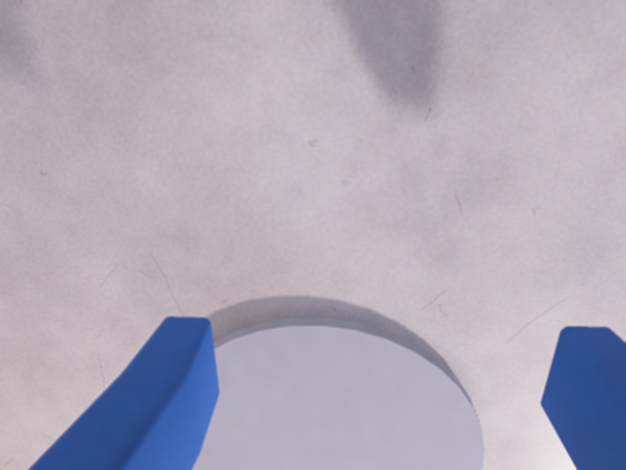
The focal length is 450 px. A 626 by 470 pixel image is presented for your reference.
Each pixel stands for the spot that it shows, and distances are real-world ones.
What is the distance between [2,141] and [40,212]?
0.79 inches

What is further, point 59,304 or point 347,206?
point 59,304

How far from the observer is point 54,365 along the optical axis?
0.145 meters

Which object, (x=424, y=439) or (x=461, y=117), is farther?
(x=424, y=439)

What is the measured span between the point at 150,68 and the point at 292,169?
4.0 centimetres

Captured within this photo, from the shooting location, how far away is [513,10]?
0.300 feet

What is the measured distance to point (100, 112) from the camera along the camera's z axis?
10.8 centimetres

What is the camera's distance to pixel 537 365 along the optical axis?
0.420 ft

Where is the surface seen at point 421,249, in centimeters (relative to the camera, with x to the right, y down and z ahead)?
(2.8, 0.4, 11.6)

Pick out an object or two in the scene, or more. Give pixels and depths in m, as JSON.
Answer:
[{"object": "coaster", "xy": [335, 402], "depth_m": 0.136}]

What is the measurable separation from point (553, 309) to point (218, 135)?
99 millimetres

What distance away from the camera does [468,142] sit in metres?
0.103

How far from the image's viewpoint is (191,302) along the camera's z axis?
0.129 m

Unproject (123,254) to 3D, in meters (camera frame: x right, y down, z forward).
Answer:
(-0.053, 0.005, 0.125)

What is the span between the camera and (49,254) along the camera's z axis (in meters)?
0.127

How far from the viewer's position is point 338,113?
0.103 m

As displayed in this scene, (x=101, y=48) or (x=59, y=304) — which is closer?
(x=101, y=48)
